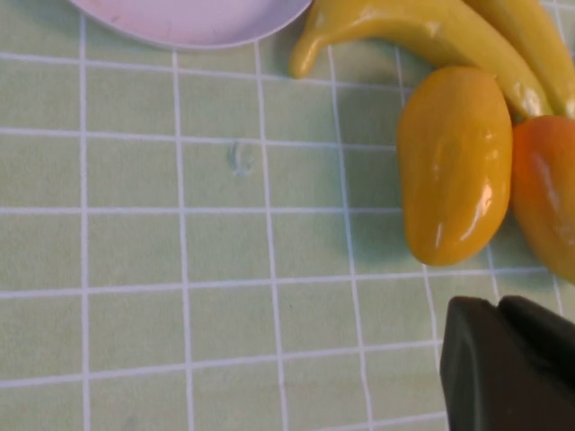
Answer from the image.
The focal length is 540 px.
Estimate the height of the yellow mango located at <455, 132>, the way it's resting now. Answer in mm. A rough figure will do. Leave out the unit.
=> 54
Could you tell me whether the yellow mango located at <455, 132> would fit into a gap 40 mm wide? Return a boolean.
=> False
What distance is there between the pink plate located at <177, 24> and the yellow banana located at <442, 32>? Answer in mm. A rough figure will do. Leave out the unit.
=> 159
